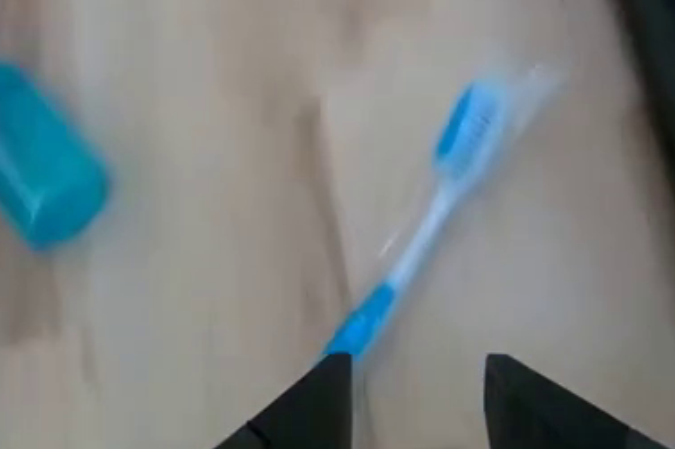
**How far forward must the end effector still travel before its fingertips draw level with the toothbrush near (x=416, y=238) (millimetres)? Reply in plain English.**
The fingertips would draw level with the toothbrush near (x=416, y=238) after a forward move of 72 millimetres.

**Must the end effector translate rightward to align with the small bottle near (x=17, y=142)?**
no

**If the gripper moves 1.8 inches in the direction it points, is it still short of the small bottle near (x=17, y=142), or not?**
yes

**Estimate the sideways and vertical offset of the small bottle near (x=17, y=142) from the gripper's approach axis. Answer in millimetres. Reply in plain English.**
Aligning the claw with the small bottle near (x=17, y=142) in the gripper frame takes 128 millimetres left and 30 millimetres up.

